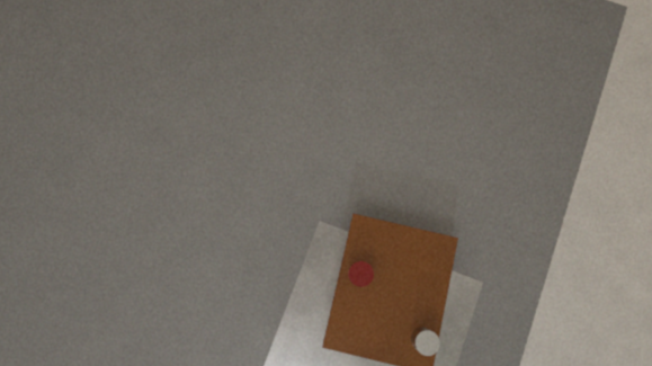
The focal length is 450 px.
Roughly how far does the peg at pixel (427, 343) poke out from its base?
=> 32 mm
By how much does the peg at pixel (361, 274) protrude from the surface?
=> 21 mm
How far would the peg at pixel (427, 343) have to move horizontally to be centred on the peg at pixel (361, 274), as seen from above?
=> 109 mm
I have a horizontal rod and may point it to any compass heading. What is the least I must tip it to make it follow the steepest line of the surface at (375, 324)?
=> 0 deg
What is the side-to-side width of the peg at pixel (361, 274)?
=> 31 mm
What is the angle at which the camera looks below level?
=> 79 deg
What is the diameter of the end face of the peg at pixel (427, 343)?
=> 28 mm
